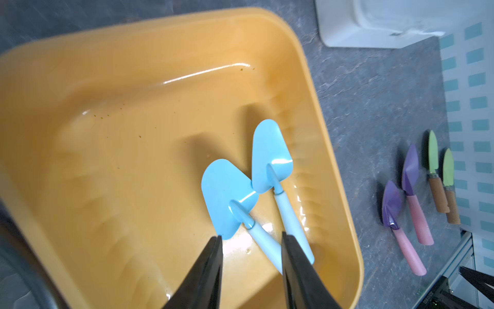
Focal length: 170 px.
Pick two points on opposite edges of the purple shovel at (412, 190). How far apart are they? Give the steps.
Physical size ≈ 19.1 cm
Opposite edges: (406, 155), (423, 244)
Size in the image = √((423 - 406)² + (244 - 155)²) = 91 px
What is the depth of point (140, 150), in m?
0.181
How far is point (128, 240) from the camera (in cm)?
17.4
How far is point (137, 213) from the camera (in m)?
0.180
